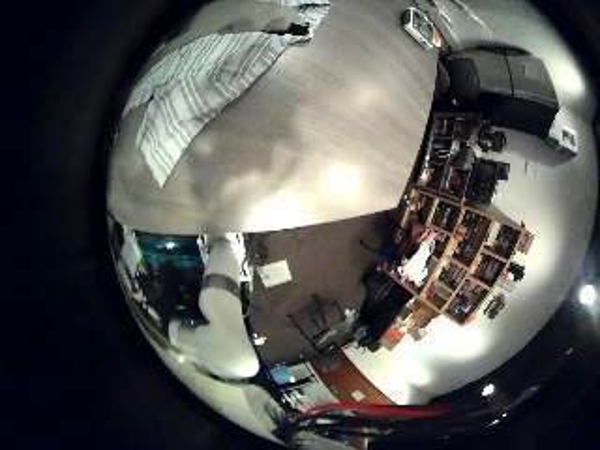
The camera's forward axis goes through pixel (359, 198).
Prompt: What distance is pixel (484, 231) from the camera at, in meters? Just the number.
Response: 1.393

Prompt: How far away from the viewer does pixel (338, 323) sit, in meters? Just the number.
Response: 1.357

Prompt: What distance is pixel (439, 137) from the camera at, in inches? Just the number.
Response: 69.1

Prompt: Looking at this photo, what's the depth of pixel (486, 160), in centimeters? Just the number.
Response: 130.8

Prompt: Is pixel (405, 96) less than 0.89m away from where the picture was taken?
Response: Yes

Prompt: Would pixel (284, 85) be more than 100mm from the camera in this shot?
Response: Yes

